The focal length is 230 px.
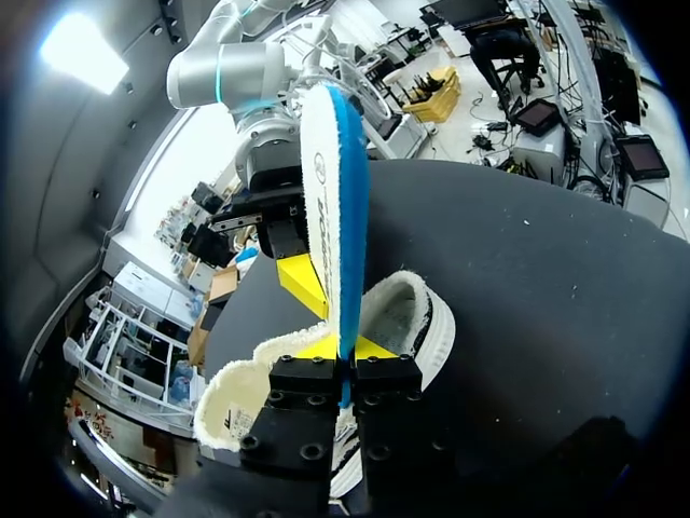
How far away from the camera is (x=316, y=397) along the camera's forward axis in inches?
2.63

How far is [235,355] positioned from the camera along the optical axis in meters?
0.394

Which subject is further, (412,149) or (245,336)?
(412,149)

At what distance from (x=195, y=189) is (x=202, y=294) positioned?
1.969 meters

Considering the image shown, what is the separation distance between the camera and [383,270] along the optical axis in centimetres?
25.1

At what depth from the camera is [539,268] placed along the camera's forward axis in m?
0.132

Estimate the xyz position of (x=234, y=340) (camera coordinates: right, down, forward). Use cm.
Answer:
(-24.8, 19.2, 43.1)

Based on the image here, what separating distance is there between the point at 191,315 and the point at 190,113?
12.467 feet

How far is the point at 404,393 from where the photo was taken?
0.068 metres

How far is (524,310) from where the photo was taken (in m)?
0.127

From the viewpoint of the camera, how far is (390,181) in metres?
0.332

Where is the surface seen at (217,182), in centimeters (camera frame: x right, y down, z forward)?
(-251.2, -136.0, 374.9)

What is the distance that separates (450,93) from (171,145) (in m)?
4.701

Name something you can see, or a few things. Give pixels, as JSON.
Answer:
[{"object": "upright insole", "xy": [334, 182]}, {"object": "shoe", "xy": [415, 314]}]

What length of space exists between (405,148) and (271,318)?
1.631 meters

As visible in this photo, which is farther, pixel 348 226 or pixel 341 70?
pixel 341 70

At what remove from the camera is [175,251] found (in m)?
3.784

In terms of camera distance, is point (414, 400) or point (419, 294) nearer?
point (414, 400)
